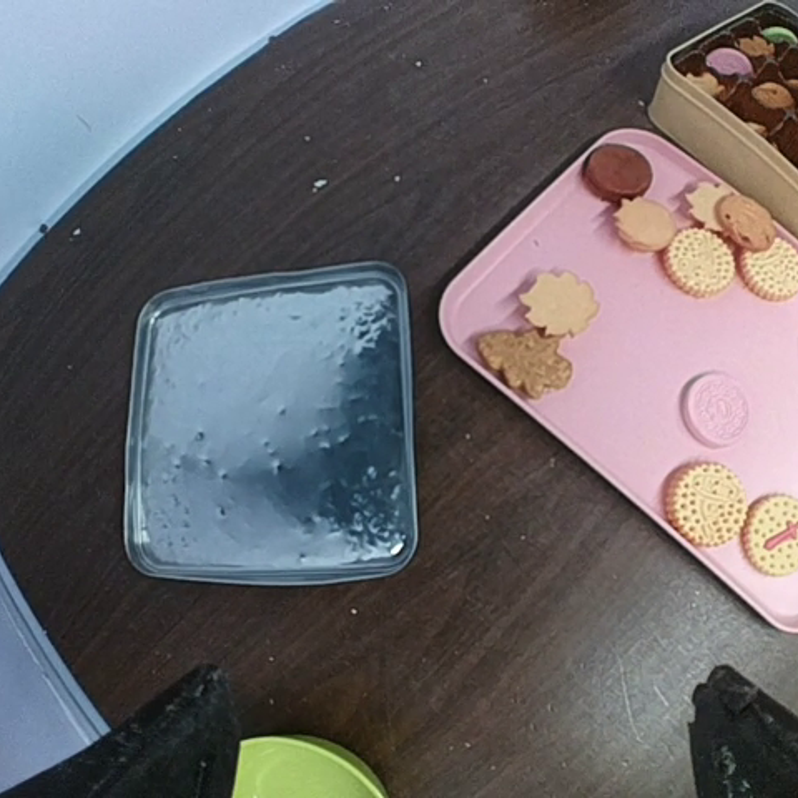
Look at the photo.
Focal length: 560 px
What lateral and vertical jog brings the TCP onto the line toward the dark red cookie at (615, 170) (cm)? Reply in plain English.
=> Lining up the fingers on the dark red cookie at (615, 170) means moving them 9.9 centimetres right and 9.6 centimetres up.
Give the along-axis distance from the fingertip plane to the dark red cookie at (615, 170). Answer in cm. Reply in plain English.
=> The approach depth from the fingertips to the dark red cookie at (615, 170) is about 31.0 centimetres.
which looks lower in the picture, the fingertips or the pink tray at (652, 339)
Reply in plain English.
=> In the picture, the fingertips appear lower than the pink tray at (652, 339).
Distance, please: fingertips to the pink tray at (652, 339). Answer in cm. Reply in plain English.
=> Distance from the fingertips to the pink tray: 27.6 centimetres.
